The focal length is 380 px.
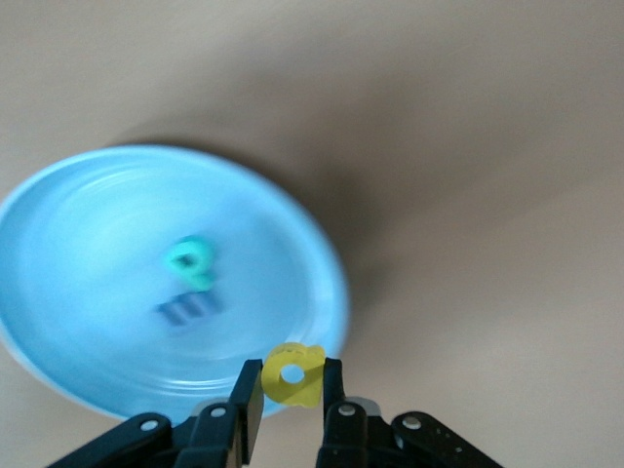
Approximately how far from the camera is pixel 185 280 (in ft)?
0.732

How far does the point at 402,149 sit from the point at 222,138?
0.093 meters

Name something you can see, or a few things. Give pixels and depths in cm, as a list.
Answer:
- blue plate [89, 224]: 20.6 cm

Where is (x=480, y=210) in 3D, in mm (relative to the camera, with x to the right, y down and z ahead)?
(95, -16, 217)

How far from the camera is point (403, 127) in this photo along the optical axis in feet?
0.634

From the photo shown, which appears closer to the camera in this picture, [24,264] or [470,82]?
[470,82]

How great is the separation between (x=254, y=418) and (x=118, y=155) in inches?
5.03

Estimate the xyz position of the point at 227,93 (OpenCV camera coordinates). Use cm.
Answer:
(-4.2, -7.0, 18.2)

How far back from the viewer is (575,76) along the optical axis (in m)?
0.186

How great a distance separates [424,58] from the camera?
0.587ft

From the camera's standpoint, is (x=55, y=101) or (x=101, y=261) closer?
(x=55, y=101)

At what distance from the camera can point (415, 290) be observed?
0.790ft

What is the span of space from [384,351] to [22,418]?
273 millimetres

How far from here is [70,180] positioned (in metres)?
0.183

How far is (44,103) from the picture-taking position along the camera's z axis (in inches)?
7.11

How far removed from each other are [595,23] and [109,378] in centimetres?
33.7

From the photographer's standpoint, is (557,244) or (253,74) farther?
(557,244)

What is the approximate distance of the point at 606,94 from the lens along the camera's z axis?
0.190 metres
